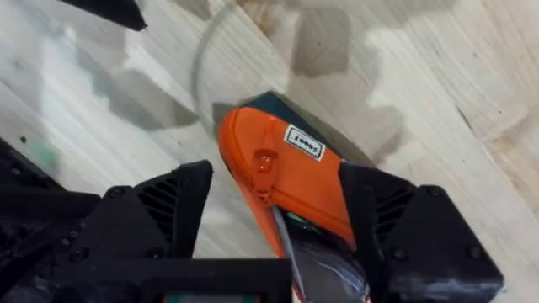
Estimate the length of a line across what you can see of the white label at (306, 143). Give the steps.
Actual size ≈ 3.6 cm
Edge pixels: (286, 131), (323, 153)
Apparent size = √((323 - 286)² + (153 - 131)²) = 43 px
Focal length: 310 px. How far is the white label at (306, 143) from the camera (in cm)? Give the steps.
Distance from the camera = focal length × actual size / apparent size = 310 × 3.6 / 43 = 26.0 cm
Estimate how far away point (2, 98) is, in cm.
31.7
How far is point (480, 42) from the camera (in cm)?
25.8
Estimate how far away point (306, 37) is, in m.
0.27
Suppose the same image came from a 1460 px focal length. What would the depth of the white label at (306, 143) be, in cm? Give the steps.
Distance from the camera = focal length × actual size / apparent size = 1460 × 3.6 / 43 = 122.2 cm
